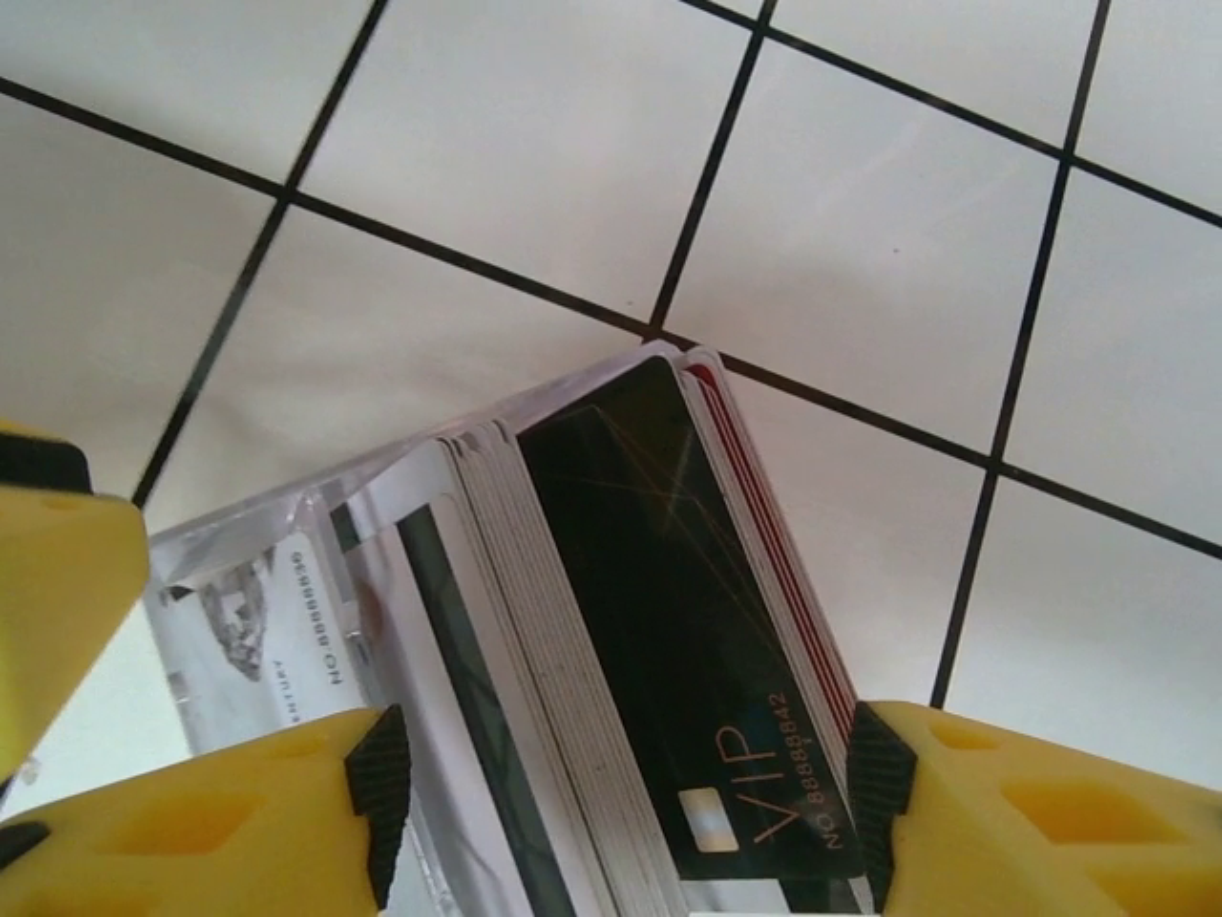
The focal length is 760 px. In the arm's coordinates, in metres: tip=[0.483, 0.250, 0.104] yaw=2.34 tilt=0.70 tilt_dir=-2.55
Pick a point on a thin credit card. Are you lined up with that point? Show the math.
Thin credit card: at (722, 736)
Spot straight below the gripper: (600, 721)
Error right in the image ≈ 0.018 m
Error up in the image ≈ -0.003 m
Image right, in the arm's axes = (cos(yaw), sin(yaw)) = (cos(2.34), sin(2.34)) = (-0.696, 0.718)
Image up, in the arm's axes = (-sin(yaw), cos(yaw)) = (-0.718, -0.696)
Move = error right · image right + error up · image up = 0.018 · (-0.696, 0.718) + (-0.003) · (-0.718, -0.696) = (-0.010, 0.015) m
Target = tip + move = (0.483, 0.250) + (-0.010, 0.015) = (0.473, 0.265) m
Length of the move = √((-0.010)² + 0.015²) = 0.018 m
Lined up (within 0.02 m)? 0.018 < 0.02, so yes
